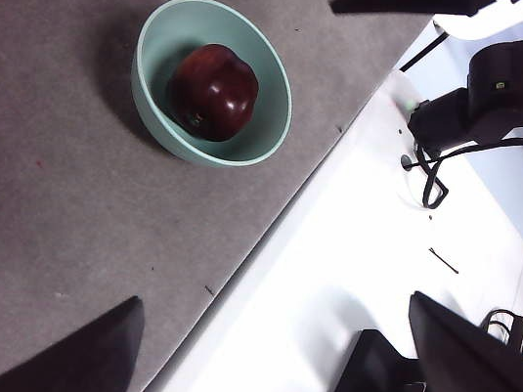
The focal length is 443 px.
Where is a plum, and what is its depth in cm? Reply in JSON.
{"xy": [214, 93], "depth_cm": 30.7}
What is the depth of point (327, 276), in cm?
40.1
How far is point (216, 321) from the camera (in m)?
0.325
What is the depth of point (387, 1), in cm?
27.4
